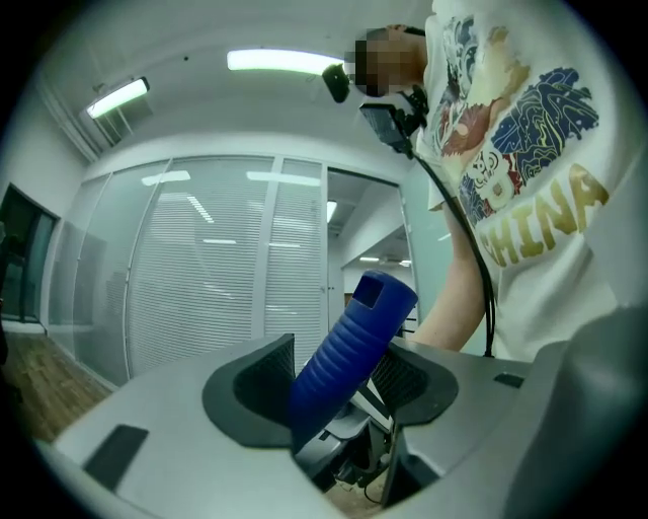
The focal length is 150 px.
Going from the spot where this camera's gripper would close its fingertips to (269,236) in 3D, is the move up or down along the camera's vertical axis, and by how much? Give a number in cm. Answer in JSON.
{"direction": "up", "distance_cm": 21.8}

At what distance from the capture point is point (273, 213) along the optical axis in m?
1.154

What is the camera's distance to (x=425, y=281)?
1.287 metres

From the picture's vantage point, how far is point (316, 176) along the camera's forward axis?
1337mm

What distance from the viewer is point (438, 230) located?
1.145 meters

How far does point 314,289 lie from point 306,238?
399 millimetres

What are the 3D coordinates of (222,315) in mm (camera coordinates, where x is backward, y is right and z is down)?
(-896, -742, 398)

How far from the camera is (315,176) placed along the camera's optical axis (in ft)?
4.372

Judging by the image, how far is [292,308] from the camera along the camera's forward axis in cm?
104.7

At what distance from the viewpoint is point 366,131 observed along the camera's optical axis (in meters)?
1.745

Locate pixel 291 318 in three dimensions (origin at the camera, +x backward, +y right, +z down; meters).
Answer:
(-1.028, -0.272, 0.431)

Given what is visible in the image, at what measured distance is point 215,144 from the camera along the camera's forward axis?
1.092 meters

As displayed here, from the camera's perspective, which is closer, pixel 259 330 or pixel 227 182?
pixel 259 330

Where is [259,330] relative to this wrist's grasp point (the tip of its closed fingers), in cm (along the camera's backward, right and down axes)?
(-82.9, -48.6, 44.6)

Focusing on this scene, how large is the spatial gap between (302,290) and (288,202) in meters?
0.729

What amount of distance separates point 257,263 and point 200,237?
500mm

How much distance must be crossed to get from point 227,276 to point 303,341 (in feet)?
2.349

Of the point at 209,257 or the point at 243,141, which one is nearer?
the point at 209,257

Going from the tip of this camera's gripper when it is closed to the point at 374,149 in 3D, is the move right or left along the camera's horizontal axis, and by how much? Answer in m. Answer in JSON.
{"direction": "right", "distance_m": 0.568}

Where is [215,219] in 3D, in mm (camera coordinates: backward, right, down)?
(-1008, -888, -304)

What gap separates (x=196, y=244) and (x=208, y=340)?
27.41 inches

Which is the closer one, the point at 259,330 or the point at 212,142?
the point at 259,330

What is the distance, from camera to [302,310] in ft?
3.488

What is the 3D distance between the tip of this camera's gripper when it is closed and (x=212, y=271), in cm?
118.4

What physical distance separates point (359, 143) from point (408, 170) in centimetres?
72.3
